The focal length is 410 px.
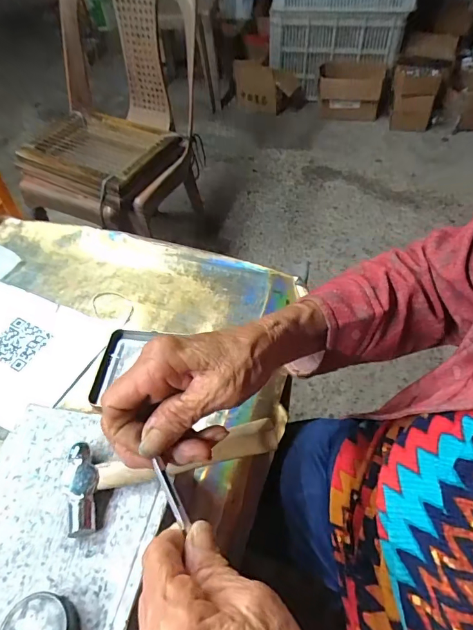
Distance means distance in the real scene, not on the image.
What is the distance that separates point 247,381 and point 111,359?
27.4 cm

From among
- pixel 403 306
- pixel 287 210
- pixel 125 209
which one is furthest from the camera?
pixel 287 210

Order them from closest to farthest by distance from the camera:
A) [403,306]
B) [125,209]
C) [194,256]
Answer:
[403,306] → [194,256] → [125,209]

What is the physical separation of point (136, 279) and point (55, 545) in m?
0.339

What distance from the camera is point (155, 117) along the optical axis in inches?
50.43

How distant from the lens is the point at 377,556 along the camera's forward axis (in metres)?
0.291

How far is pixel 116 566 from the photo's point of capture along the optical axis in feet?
0.875

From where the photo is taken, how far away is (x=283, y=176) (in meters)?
1.755

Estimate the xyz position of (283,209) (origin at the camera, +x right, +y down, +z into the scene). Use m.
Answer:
(0.179, -0.405, 1.583)

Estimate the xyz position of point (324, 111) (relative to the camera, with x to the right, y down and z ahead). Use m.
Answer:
(0.449, -1.041, 2.113)

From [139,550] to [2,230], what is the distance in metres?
0.544

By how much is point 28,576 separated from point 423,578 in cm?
24.4

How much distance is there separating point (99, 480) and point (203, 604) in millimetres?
136

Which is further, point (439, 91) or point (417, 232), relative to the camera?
point (439, 91)

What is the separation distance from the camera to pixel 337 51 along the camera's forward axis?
6.878ft

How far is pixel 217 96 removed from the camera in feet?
8.496

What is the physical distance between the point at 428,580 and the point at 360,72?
7.379ft

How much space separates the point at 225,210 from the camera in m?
1.624

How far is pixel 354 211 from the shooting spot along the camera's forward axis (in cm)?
151.8

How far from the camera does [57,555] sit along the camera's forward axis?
0.272 m

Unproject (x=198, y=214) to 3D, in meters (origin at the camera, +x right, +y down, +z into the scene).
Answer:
(-0.146, -0.381, 1.576)

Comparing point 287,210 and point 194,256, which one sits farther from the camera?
point 287,210

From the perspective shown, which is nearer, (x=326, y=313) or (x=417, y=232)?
(x=326, y=313)
